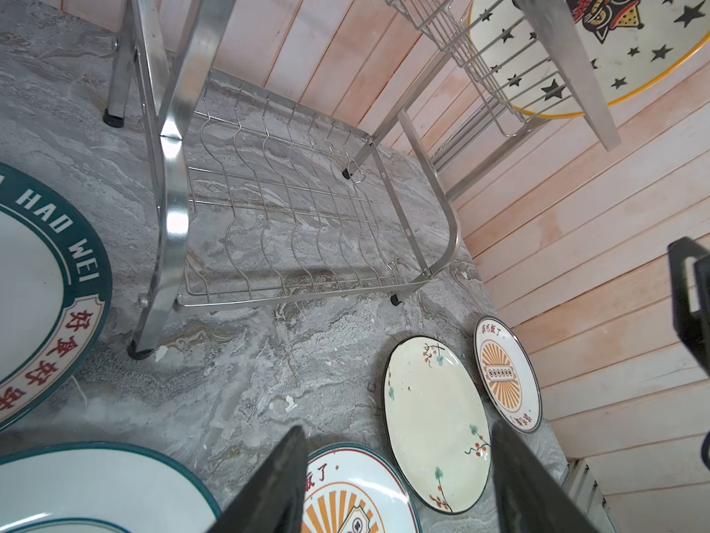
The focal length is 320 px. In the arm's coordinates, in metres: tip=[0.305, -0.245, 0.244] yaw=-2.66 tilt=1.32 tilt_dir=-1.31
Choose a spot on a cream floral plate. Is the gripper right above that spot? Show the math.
Cream floral plate: pixel (438, 429)
Going straight down, the gripper lands at: (195, 516)
Offset right in the image ~ 0.258 m
Offset up in the image ~ 0.105 m
Image right, in the arm's axes = (cos(yaw), sin(yaw)) = (cos(-2.66), sin(-2.66)) = (-0.886, -0.463)
Image up, in the arm's axes = (-sin(yaw), cos(yaw)) = (0.463, -0.886)
Move = offset right * image right + offset up * image up = 0.258 * (-0.886, -0.463) + 0.105 * (0.463, -0.886) = (-0.180, -0.212) m
Target = tip + move = (0.305, -0.245) + (-0.180, -0.212) = (0.125, -0.457) m
Distance to move = sqrt((-0.180)**2 + (-0.212)**2) = 0.278 m
Lined up (within 0.02 m)? 0.278 >= 0.02, so no
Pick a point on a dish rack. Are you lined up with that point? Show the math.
Dish rack: pixel (281, 227)
Going straight down, the gripper lands at: (195, 516)
Offset right in the image ~ -0.010 m, after correcting for the viewing angle (in raw pixels, the point is right of the landing spot)
Offset up in the image ~ 0.269 m
Image right, in the arm's axes = (cos(yaw), sin(yaw)) = (cos(-2.66), sin(-2.66)) = (-0.886, -0.463)
Image up, in the arm's axes = (-sin(yaw), cos(yaw)) = (0.463, -0.886)
Move = offset right * image right + offset up * image up = -0.010 * (-0.886, -0.463) + 0.269 * (0.463, -0.886) = (0.133, -0.234) m
Target = tip + move = (0.305, -0.245) + (0.133, -0.234) = (0.438, -0.479) m
Distance to move = sqrt(0.133**2 + (-0.234)**2) = 0.269 m
Lined up (within 0.02 m)? 0.269 >= 0.02, so no
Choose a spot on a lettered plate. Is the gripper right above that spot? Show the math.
Lettered plate: pixel (32, 264)
Going straight down, the gripper lands at: (195, 516)
Offset right in the image ~ -0.160 m
Offset up in the image ~ 0.124 m
Image right, in the arm's axes = (cos(yaw), sin(yaw)) = (cos(-2.66), sin(-2.66)) = (-0.886, -0.463)
Image up, in the arm's axes = (-sin(yaw), cos(yaw)) = (0.463, -0.886)
Move = offset right * image right + offset up * image up = -0.160 * (-0.886, -0.463) + 0.124 * (0.463, -0.886) = (0.199, -0.036) m
Target = tip + move = (0.305, -0.245) + (0.199, -0.036) = (0.504, -0.281) m
Distance to move = sqrt(0.199**2 + (-0.036)**2) = 0.202 m
Lined up (within 0.02 m)? 0.202 >= 0.02, so no
